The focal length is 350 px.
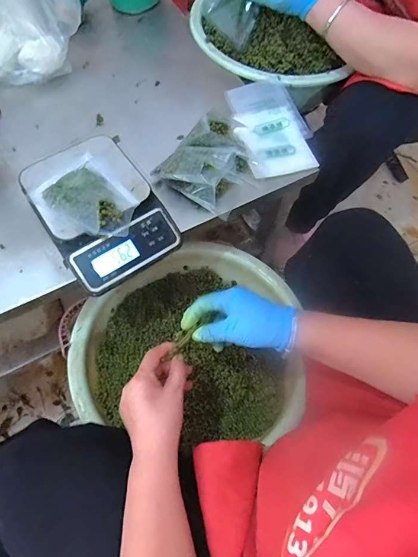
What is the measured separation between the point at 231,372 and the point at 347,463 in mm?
288

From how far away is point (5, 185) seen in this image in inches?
21.20

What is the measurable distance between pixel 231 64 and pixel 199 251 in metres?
0.360

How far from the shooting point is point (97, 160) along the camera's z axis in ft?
1.600

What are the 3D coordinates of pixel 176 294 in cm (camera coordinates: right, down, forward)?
(-6.2, 3.1, 66.3)

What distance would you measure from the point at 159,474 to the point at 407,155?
4.125 feet

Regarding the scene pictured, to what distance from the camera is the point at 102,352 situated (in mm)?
597

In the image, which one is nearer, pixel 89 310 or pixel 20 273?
pixel 20 273

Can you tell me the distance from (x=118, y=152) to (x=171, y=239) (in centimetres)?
15.1

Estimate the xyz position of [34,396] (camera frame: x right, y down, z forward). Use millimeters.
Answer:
(-412, 279, 812)

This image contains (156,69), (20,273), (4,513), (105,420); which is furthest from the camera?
(156,69)

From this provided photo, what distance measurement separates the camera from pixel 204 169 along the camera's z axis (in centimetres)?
48.7

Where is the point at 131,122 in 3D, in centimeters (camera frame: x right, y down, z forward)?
(-13.6, -27.3, 60.7)

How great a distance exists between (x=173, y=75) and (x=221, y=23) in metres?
0.121

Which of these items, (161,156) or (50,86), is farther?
(50,86)

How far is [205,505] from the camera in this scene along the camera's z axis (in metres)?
0.365

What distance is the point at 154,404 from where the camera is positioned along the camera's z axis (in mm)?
373

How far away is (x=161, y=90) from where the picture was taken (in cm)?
64.8

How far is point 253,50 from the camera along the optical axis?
0.665 metres

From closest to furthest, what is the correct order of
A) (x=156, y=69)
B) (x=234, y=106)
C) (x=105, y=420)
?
(x=105, y=420) → (x=234, y=106) → (x=156, y=69)

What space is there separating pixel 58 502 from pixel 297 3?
789mm

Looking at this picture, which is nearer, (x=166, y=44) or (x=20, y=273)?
(x=20, y=273)

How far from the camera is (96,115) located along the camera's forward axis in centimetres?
60.9
